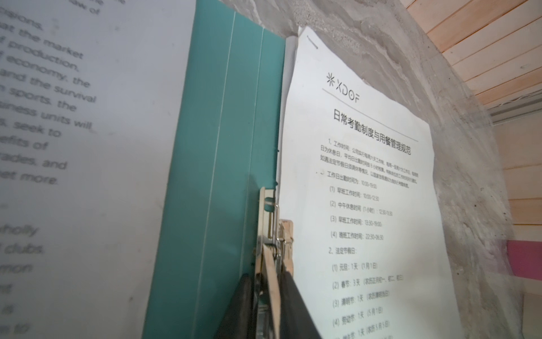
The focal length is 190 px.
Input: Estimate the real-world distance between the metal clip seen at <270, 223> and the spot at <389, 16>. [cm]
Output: About 31.5 centimetres apart.
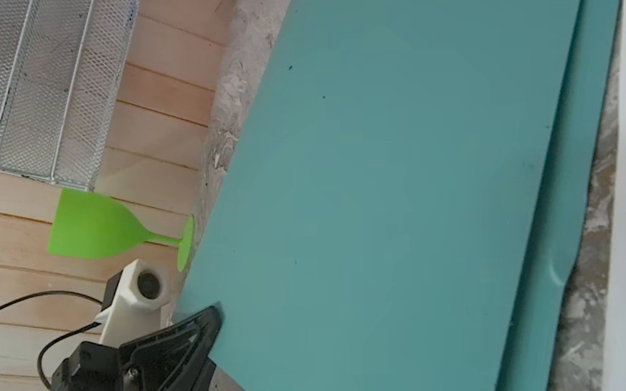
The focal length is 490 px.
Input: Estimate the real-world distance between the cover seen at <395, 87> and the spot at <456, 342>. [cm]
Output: About 11.5 centimetres apart.
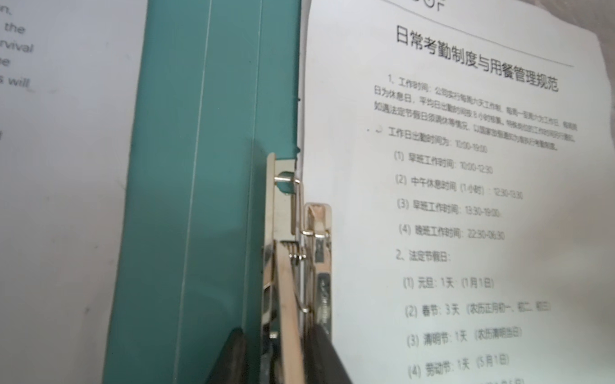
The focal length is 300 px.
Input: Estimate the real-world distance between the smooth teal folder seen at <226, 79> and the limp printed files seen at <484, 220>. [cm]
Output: About 13.1 centimetres apart.
